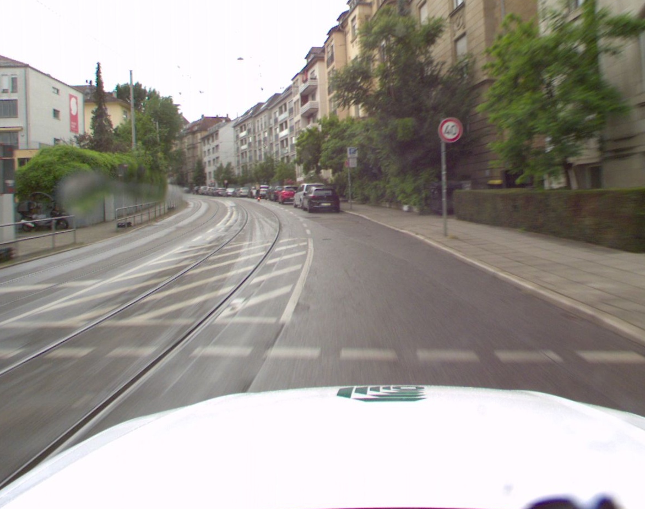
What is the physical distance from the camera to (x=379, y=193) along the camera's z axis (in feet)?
102

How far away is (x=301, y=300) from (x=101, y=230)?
2132 centimetres

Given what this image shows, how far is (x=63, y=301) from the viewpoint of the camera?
9.21 metres

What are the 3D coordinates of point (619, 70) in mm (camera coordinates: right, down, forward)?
(7551, -4565, 12350)

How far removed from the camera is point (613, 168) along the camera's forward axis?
12949mm

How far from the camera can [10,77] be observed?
202ft

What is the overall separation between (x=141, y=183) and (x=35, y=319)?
32.2 metres

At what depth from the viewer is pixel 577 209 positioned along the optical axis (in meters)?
10.7

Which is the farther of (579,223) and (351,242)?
(351,242)

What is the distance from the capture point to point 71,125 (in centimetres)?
7298

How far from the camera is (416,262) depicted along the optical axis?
10.7 meters

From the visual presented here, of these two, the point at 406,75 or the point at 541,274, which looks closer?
the point at 541,274

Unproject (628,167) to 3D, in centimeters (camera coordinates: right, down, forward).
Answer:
(759, -210, 1237)

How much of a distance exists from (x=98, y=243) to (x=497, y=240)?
1437 centimetres

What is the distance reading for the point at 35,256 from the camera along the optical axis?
16.2m

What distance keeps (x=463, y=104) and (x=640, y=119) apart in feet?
39.8

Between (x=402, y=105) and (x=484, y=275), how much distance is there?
60.1ft

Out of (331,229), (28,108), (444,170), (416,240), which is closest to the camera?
(416,240)

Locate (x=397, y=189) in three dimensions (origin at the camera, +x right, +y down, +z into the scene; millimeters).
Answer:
(4007, -3351, 27223)

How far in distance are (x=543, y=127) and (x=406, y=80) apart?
13.1m

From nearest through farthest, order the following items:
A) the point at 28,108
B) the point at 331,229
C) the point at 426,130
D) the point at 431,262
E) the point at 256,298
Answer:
the point at 256,298, the point at 431,262, the point at 331,229, the point at 426,130, the point at 28,108

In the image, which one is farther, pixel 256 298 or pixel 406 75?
pixel 406 75

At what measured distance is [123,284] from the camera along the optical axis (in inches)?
416
